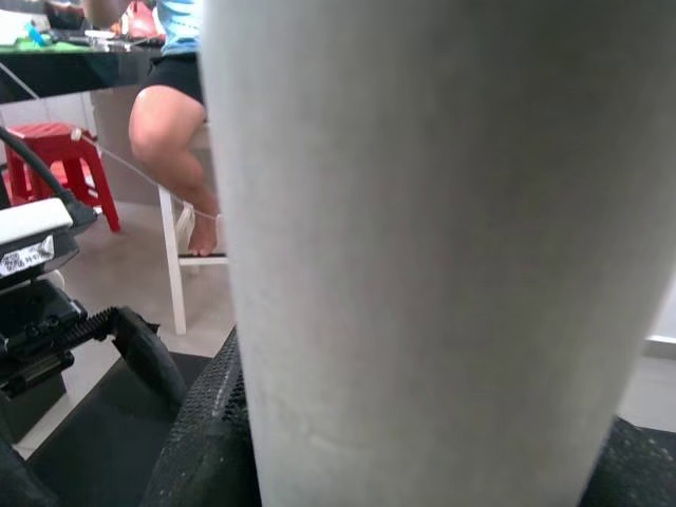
How far does the camera sit from the spot at (295, 184)?
About 5 centimeters.

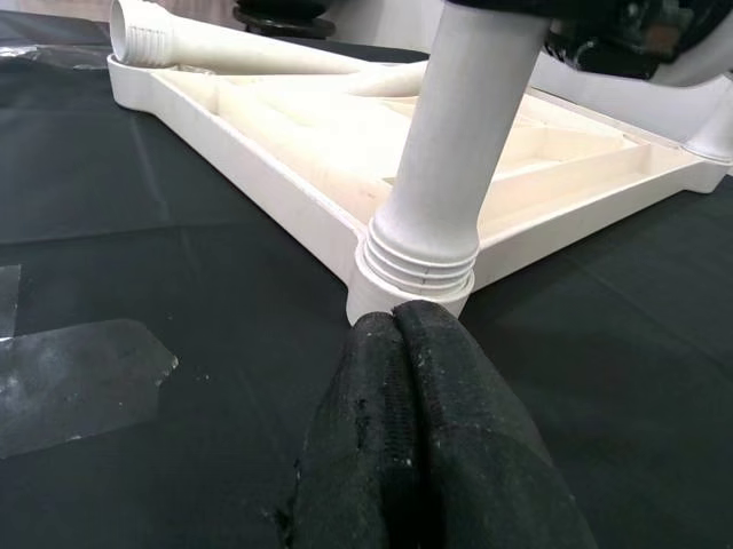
How far does the camera sit from the spot at (55, 474)?
About 13 centimeters.

